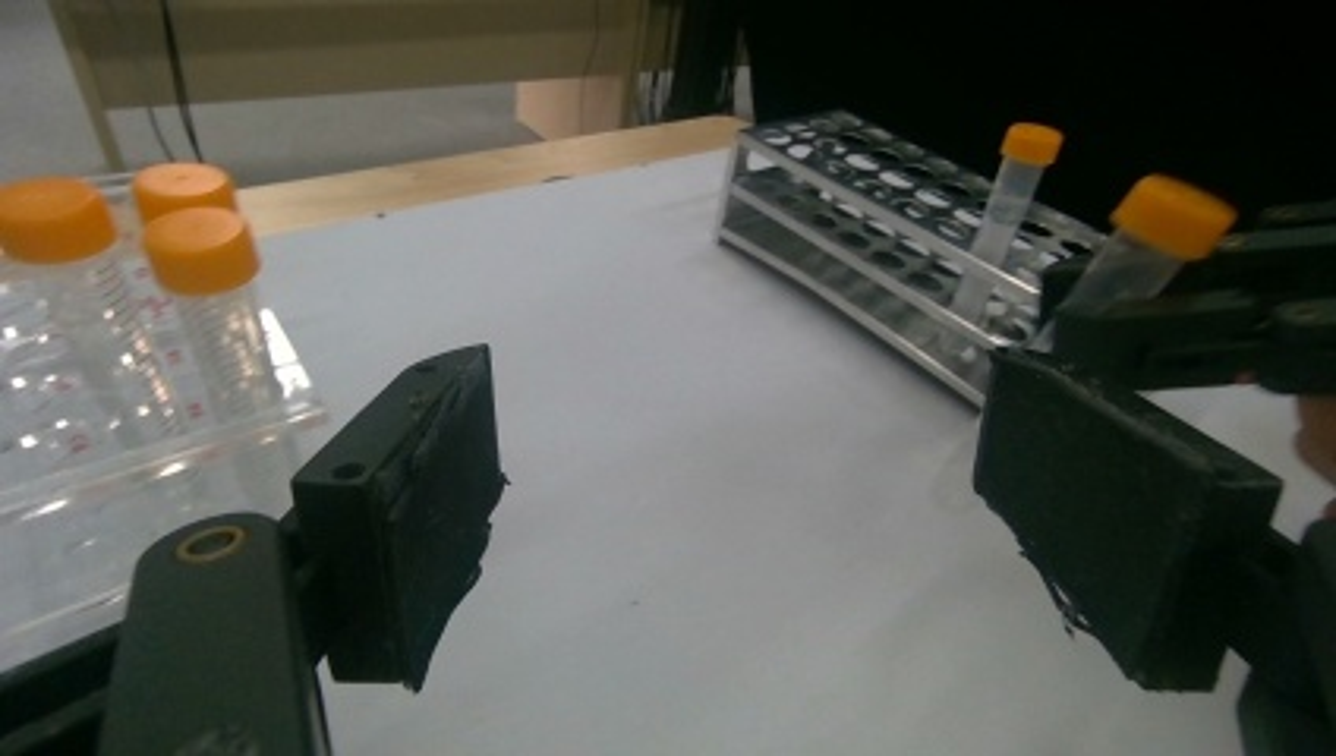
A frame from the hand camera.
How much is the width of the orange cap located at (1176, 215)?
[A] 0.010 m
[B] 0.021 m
[B] 0.021 m
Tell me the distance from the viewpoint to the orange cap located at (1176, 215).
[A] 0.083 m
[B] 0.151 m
[B] 0.151 m
